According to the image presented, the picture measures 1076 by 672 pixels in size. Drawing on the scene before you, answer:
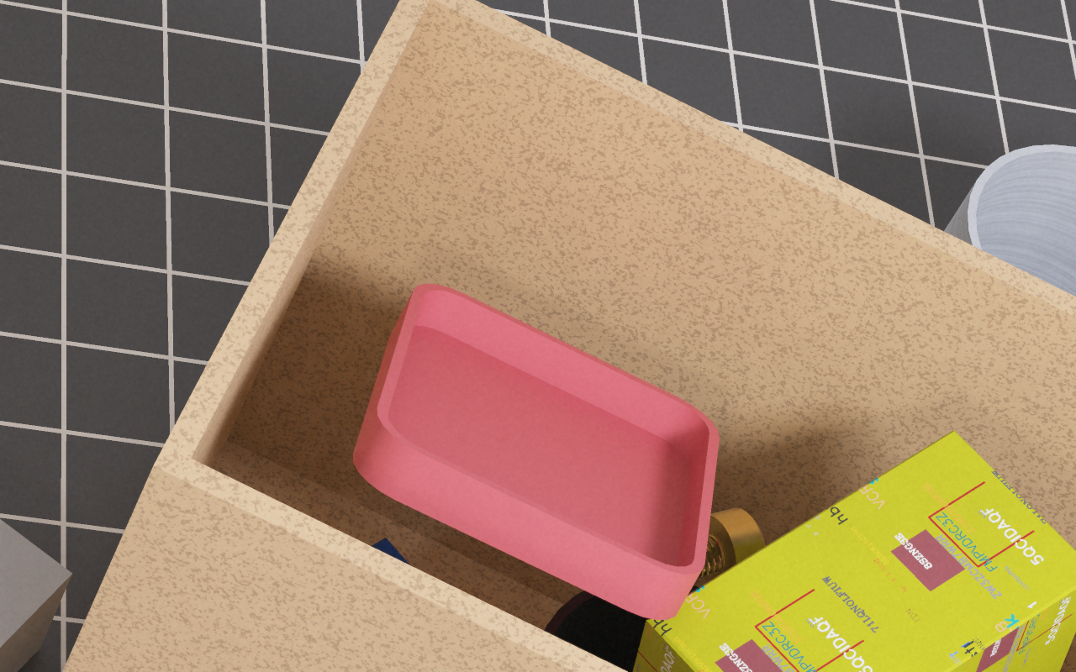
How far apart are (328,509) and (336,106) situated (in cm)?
17.3

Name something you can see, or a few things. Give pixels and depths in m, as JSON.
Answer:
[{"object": "tray", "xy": [541, 452], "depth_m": 1.161}]

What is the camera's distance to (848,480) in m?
1.251

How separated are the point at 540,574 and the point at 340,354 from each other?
103 millimetres

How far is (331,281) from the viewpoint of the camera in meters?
1.262

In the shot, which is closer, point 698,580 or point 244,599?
point 244,599

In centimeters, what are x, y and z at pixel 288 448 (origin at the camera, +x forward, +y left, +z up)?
(132.3, 7.9, -3.6)

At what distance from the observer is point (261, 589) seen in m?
1.060

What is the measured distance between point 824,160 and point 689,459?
0.317m

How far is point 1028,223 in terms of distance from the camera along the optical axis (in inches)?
56.19

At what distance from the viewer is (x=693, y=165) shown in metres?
1.181

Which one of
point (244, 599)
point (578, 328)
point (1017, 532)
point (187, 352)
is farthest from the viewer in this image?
point (187, 352)

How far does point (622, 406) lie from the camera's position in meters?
1.204

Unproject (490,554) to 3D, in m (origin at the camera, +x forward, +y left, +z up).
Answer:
(1.328, 0.015, -0.070)

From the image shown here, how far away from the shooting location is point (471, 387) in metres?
1.176

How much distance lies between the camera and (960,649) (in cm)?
112.6

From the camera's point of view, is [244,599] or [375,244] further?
[375,244]

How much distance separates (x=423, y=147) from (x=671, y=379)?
0.106 metres
